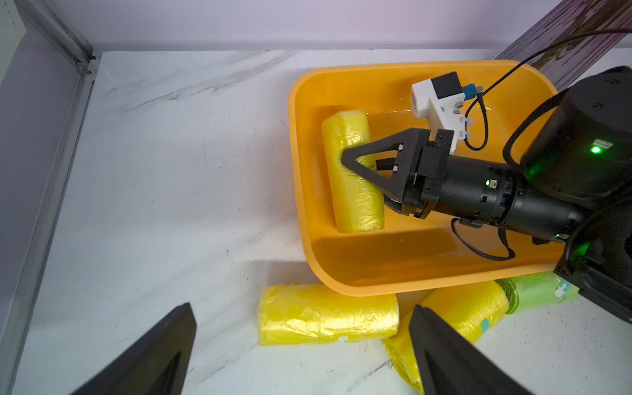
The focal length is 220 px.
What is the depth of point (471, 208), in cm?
19.9
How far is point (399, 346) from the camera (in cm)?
21.4
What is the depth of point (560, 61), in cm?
29.1
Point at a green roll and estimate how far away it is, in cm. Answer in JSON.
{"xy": [538, 290], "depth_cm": 22.7}
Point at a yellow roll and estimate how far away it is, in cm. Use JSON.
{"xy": [306, 314], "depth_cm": 21.0}
